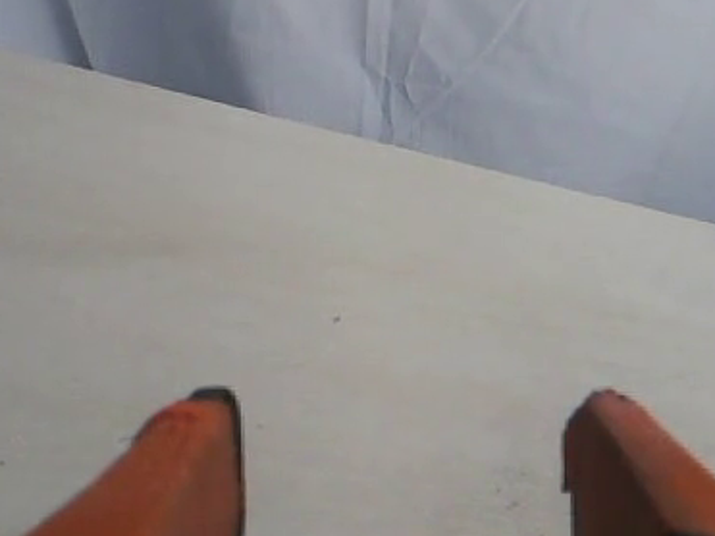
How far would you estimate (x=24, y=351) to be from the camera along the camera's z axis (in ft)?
1.348

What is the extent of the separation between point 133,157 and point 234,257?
11.1 cm

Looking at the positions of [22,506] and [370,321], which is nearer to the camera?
[22,506]

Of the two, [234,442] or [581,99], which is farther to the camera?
[581,99]

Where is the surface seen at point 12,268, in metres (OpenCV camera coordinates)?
(-0.161, 0.000, 0.456)

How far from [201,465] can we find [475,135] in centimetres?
76.4

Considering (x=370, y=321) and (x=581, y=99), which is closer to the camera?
(x=370, y=321)

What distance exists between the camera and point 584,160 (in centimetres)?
85.0

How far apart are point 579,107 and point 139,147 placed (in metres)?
0.410

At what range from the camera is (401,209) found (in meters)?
0.616

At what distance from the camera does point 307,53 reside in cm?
80.5

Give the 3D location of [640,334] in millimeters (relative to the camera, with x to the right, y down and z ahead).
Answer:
(170, 40, 565)

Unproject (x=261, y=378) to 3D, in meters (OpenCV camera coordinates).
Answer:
(-0.043, 0.050, 0.438)

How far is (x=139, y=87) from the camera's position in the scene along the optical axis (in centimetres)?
66.1

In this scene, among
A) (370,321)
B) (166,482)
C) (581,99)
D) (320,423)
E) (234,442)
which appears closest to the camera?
(166,482)

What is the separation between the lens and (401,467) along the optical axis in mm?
413

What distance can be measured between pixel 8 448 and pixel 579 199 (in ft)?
1.538

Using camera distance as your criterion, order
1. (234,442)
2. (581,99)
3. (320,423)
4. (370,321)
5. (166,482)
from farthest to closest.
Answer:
(581,99) → (370,321) → (320,423) → (234,442) → (166,482)

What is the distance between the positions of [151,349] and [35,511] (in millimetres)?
102

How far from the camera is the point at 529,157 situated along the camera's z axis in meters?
0.850

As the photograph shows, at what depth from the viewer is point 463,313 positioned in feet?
1.738

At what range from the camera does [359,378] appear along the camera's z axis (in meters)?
0.456

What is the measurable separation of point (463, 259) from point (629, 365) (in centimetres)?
11.7
